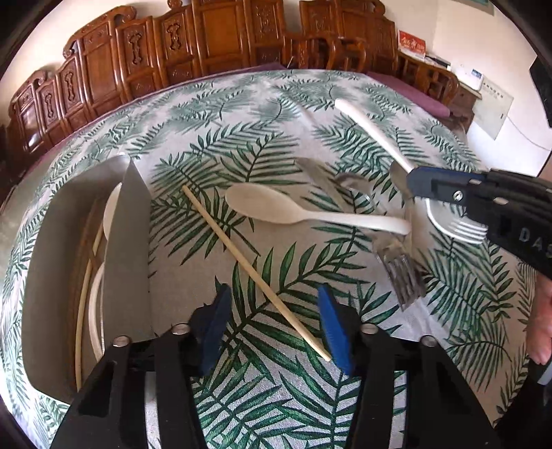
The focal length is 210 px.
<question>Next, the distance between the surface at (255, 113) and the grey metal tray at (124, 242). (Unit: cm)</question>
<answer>Looks like 26.2 centimeters.</answer>
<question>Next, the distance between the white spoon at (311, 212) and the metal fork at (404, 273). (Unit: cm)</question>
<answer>Looks like 9.0 centimeters.</answer>
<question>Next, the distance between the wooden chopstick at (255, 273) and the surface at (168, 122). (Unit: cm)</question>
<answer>Looks like 31.1 centimeters.</answer>
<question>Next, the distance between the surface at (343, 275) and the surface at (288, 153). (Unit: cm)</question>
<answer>Looks like 14.7 centimeters.</answer>
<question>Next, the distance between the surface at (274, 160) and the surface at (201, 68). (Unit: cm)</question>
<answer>Looks like 106.0 centimeters.</answer>
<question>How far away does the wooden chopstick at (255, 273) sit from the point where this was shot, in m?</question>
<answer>I'd estimate 0.143 meters.</answer>
